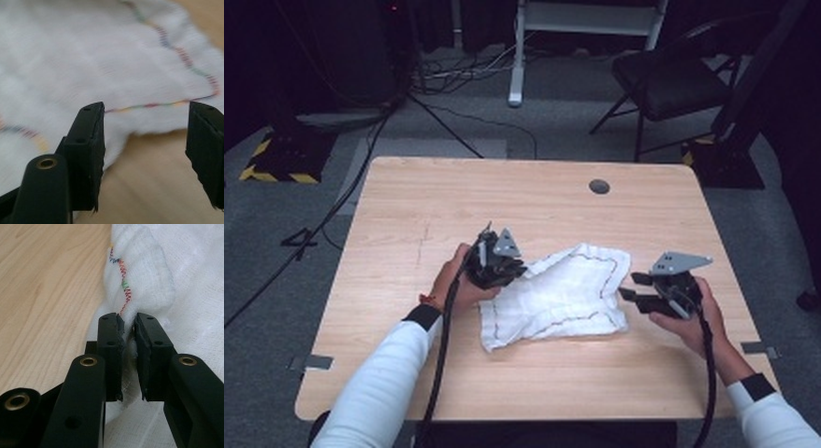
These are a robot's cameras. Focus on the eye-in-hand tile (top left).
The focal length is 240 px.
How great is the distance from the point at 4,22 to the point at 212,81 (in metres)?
0.184

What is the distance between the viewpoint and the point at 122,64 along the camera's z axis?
7.56 inches

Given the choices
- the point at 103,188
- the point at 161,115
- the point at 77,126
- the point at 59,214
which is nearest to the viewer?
the point at 59,214

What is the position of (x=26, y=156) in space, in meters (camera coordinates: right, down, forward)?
(-0.054, 0.028, 0.156)

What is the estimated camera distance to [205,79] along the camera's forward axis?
0.616 ft

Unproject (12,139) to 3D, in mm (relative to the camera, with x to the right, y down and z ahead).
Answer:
(-65, 18, 161)

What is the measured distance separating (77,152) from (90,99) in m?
0.106

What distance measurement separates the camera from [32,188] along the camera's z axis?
0.189 ft

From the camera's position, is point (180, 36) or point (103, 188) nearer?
point (103, 188)

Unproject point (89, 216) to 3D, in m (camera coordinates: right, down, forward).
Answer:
(-0.012, 0.060, 0.140)

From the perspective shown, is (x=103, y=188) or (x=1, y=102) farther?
(x=1, y=102)

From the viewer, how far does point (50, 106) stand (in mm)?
169

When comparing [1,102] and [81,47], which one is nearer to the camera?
[1,102]

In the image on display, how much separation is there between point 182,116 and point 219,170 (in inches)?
4.09

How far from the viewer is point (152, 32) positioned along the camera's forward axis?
21.2cm

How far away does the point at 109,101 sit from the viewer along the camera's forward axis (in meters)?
0.174

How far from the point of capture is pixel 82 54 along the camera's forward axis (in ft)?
0.639

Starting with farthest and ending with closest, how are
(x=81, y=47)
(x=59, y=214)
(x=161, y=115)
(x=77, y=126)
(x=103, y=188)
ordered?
(x=81, y=47) > (x=161, y=115) > (x=103, y=188) > (x=77, y=126) > (x=59, y=214)

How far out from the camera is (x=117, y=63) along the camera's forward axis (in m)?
0.192

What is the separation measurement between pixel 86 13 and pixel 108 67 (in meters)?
0.068

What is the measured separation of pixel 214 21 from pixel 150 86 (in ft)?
0.340

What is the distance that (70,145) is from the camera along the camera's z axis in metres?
0.069

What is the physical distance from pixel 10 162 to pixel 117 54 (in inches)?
4.43
